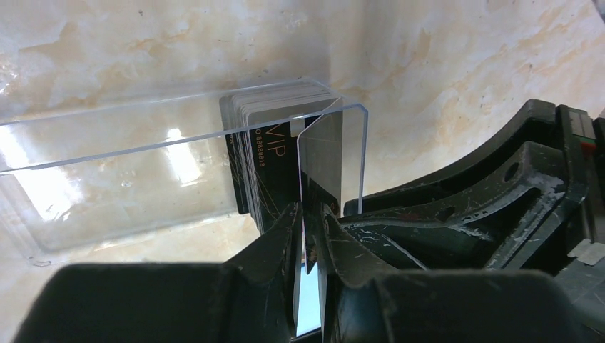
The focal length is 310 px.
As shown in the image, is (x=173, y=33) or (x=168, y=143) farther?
(x=168, y=143)

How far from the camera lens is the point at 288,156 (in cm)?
15.9

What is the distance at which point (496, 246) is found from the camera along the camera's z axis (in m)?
0.120

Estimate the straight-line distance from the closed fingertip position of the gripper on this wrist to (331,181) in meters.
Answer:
0.025

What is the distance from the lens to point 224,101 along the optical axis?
18.9 cm

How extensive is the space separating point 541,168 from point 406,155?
162mm

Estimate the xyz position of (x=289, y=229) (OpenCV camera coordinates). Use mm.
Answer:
(-6, 20, 106)

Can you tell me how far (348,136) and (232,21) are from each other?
0.110m

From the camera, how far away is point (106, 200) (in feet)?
0.634

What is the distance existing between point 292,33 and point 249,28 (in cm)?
2.6

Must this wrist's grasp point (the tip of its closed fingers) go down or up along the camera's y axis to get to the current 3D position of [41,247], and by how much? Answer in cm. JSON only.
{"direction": "down", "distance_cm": 2.9}

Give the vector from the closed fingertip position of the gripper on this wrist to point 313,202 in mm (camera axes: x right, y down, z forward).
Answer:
(3, -3, 12)

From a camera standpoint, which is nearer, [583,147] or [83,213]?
[583,147]

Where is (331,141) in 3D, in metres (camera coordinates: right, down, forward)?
(0.012, -0.016, 0.160)

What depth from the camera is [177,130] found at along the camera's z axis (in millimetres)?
187

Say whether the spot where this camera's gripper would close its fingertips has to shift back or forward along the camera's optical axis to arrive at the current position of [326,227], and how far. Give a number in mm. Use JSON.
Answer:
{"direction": "back", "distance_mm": 39}

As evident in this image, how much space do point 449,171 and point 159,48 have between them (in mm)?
167

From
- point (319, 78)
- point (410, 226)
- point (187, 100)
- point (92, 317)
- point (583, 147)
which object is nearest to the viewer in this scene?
point (92, 317)

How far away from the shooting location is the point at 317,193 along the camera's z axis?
162 mm

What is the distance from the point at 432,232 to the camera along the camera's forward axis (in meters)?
0.142

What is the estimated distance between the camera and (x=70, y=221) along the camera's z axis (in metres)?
0.192

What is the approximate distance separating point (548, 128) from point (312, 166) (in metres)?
0.101

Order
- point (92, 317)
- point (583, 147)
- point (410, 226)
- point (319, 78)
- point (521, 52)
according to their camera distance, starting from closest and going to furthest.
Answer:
point (92, 317) → point (583, 147) → point (410, 226) → point (319, 78) → point (521, 52)

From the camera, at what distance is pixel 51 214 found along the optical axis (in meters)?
0.186

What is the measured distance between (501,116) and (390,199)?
0.171 meters

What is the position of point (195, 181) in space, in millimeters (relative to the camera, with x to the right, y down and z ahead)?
(-75, 6, 207)

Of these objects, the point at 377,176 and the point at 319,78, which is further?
the point at 377,176
